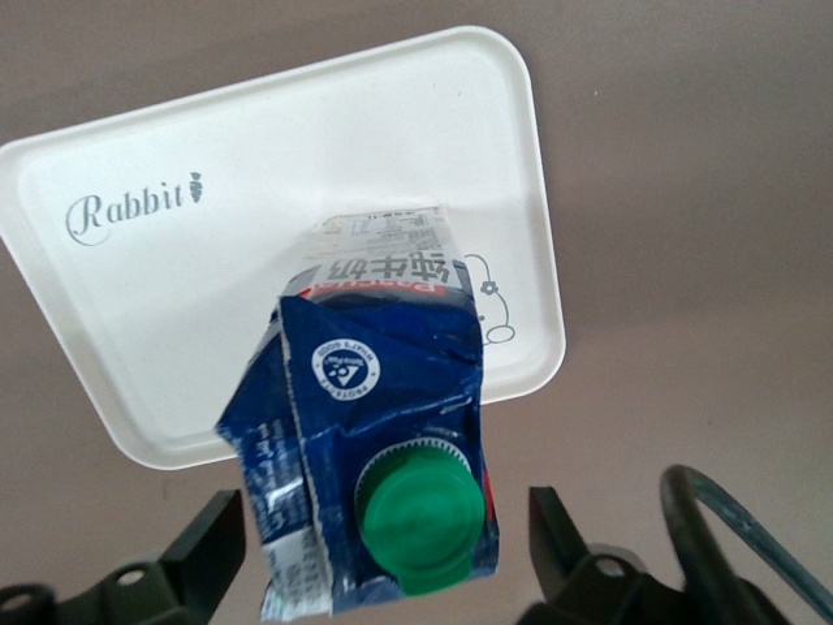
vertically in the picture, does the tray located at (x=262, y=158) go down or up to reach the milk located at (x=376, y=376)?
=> down
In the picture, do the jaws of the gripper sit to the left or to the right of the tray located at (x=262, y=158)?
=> right
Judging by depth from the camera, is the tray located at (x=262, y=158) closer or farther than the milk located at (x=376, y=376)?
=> farther
